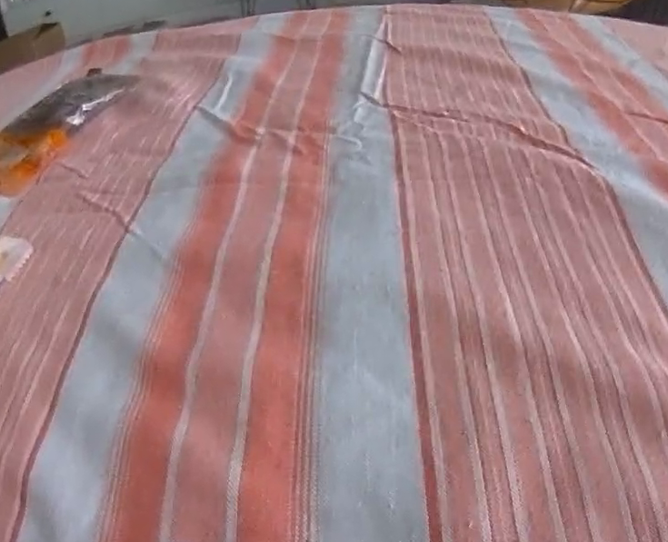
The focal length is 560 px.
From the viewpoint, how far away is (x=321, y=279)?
170mm

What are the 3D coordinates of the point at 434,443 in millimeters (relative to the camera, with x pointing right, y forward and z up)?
(23, 122, -39)

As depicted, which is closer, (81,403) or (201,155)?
(81,403)

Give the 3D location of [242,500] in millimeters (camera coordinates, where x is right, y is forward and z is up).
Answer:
(-21, 116, -49)

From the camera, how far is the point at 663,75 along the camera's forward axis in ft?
1.00

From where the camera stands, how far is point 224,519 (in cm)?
11.2

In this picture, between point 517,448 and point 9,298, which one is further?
point 9,298

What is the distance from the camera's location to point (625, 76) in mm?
299

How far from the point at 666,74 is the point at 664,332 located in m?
0.25

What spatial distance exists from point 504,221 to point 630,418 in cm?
8.5

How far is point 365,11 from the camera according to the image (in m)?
0.42

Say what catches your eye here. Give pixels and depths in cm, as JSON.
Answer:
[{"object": "striped tablecloth", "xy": [431, 307], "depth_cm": 15.6}, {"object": "dark pack", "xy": [74, 100], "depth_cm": 30.9}]

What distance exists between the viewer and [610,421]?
0.393ft

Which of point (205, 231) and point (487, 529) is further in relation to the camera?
point (205, 231)

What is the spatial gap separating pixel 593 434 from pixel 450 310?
0.05 meters

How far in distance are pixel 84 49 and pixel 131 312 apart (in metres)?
0.40

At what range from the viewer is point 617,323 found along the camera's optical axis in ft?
0.48

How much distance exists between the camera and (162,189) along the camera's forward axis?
22.7 cm
